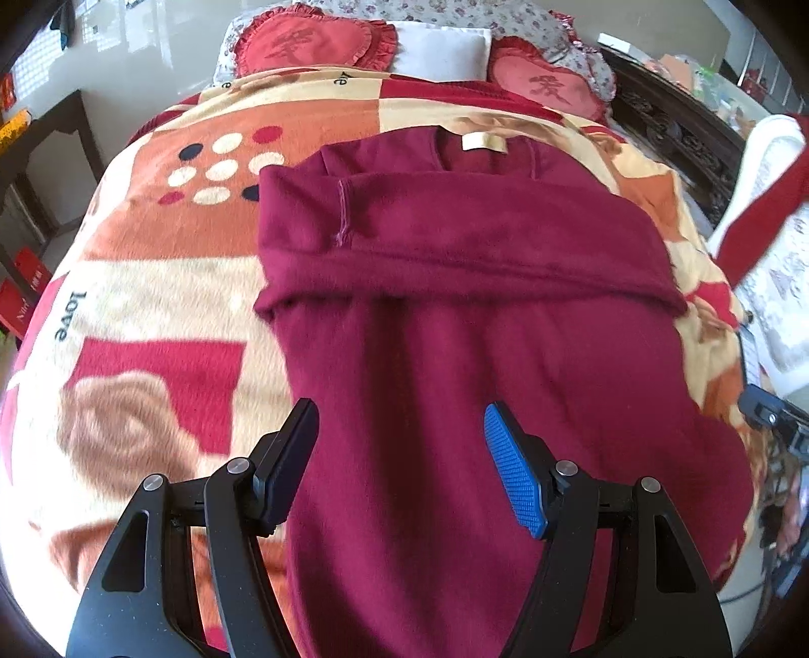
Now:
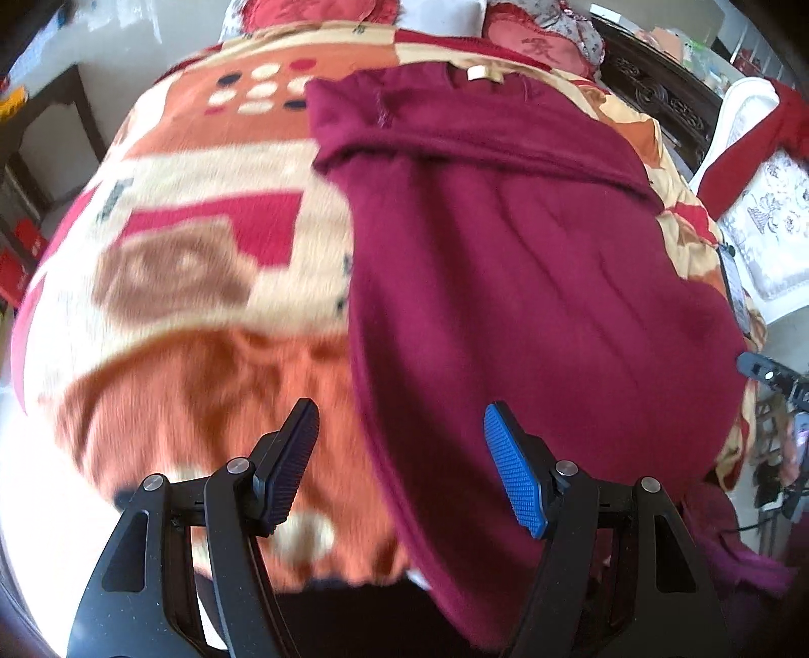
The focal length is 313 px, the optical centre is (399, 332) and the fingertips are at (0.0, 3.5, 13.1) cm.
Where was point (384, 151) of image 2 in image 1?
[336, 297]
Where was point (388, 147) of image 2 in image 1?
[341, 292]
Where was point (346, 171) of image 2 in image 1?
[288, 328]
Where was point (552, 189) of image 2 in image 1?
[555, 322]
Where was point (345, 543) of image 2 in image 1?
out of view
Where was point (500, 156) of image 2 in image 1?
[492, 282]
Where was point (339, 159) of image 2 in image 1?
[281, 307]
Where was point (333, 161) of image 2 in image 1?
[276, 308]
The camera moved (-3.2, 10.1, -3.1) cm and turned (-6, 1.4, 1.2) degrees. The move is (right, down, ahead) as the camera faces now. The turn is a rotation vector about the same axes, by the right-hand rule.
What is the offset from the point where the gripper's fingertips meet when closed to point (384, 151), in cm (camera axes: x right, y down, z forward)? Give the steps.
Match in image 1: (336, 297)
Lens distortion: too large to triangulate
Estimated depth ≈ 21.9 cm
Right of the camera ≈ -1.2 cm
Down from the camera ≈ -14.4 cm
Offset = (right, down, depth) − fingertips = (-1.2, -14.4, 21.9) − (0.0, 3.5, 13.1) = (-1.2, -17.9, 8.8) cm
Between the fingers? no
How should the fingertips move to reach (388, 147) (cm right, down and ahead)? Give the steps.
Match in image 1: (341, 292)
Lens distortion: too large to triangulate
Estimated depth ≈ 21.7 cm
Right of the camera ≈ -0.9 cm
Down from the camera ≈ -14.7 cm
Offset = (right, down, depth) − fingertips = (-0.9, -14.7, 21.7) − (0.0, 3.5, 13.1) = (-0.9, -18.2, 8.6) cm
Between the fingers? no
